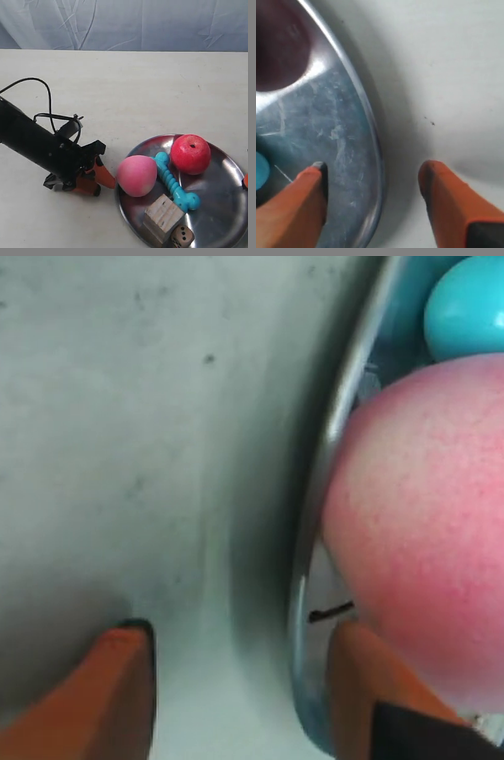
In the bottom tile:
Input: Lateral offset direction of the peach at 474,517 relative to the TCP: left or right?
Output: right
Input: What is the up/down distance the TCP must travel in the tool frame to align with the peach at 474,517, in m? Round it.
Output: up: 0.03
Input: Need depth of the peach at 474,517 from the camera. Use m. Round it. Leave out the unit.
Output: 0.11
